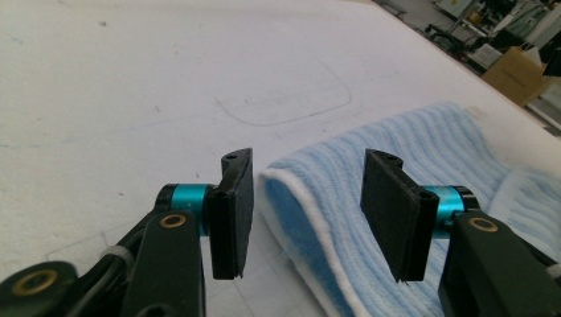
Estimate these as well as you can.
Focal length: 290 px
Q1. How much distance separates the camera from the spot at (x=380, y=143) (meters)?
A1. 0.230 m.

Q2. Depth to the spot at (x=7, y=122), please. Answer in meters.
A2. 0.143 m.

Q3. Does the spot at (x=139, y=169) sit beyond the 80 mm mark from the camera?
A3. Yes.

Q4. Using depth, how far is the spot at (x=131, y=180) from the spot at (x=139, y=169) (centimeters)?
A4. 0.8 cm.

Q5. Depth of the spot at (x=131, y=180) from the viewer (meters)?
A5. 0.146 m.

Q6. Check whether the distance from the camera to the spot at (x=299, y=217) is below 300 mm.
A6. Yes.

